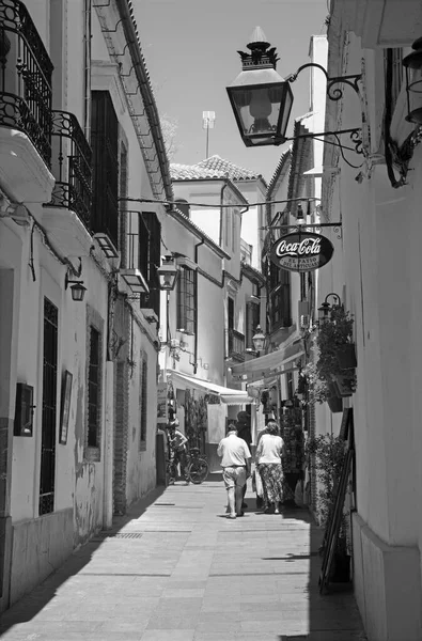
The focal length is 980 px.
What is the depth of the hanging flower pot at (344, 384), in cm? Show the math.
Endpoints: (343, 373), (343, 398)
Real span ≈ 21.6 cm
Span in pixels = 398 − 373 = 25 px
Distance from the camera = focal length × real span / span in pixels = 980 × 21.6 / 25 = 846.7 cm
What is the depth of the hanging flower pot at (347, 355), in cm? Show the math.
Endpoints: (346, 343), (346, 369)
Real span ≈ 22.5 cm
Span in pixels = 369 − 343 = 26 px
Distance from the camera = focal length × real span / span in pixels = 980 × 22.5 / 26 = 848.1 cm
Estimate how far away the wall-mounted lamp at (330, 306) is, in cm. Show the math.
Endpoints: (340, 297), (318, 320)
Real span ≈ 37.4 cm
Span in pixels = √((340 − 318)² + (320 − 297)²) = 32 px
Distance from the camera = focal length × real span / span in pixels = 980 × 37.4 / 32 = 1145.4 cm
